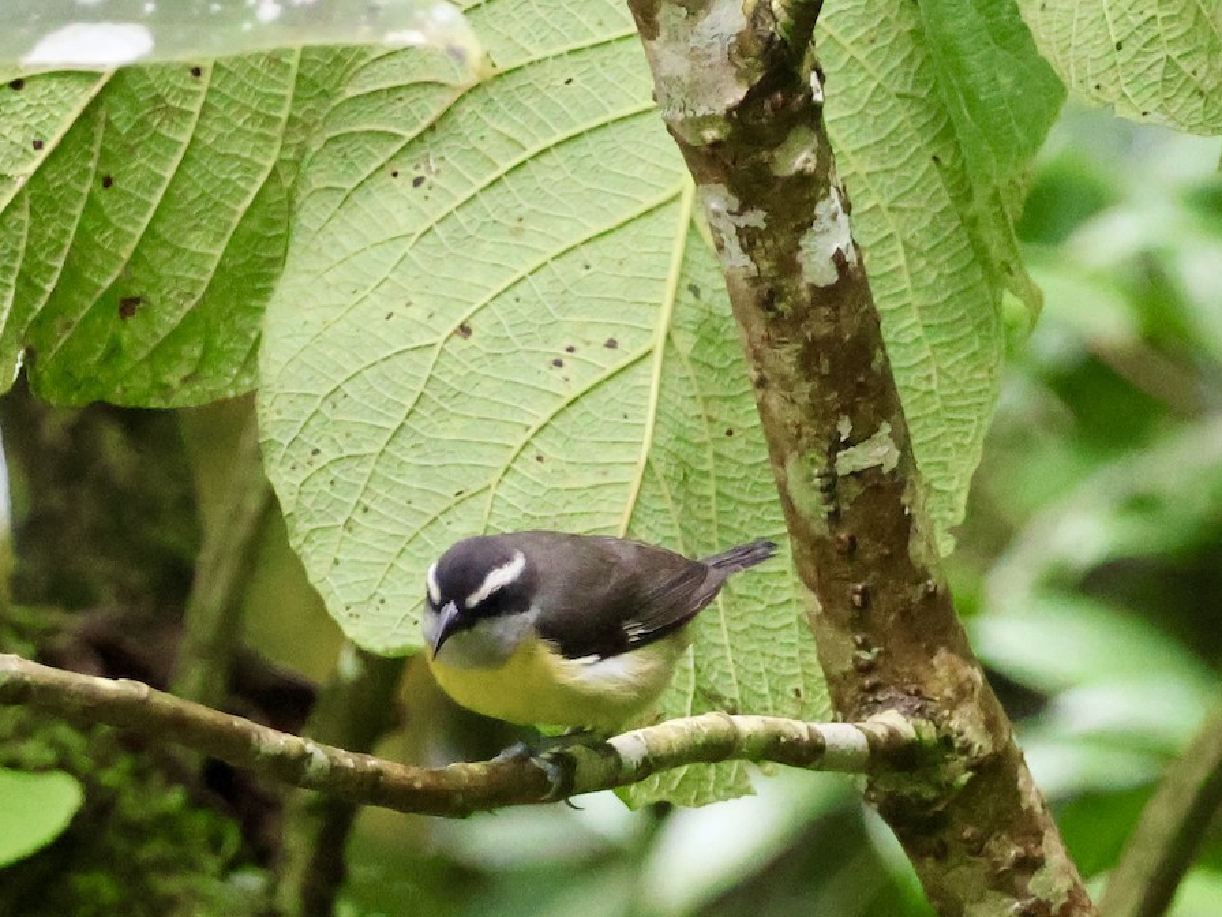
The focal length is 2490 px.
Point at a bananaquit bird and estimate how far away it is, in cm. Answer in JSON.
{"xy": [568, 624], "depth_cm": 70.3}
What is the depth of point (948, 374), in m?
0.67
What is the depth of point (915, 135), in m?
0.66
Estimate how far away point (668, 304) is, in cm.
67.3
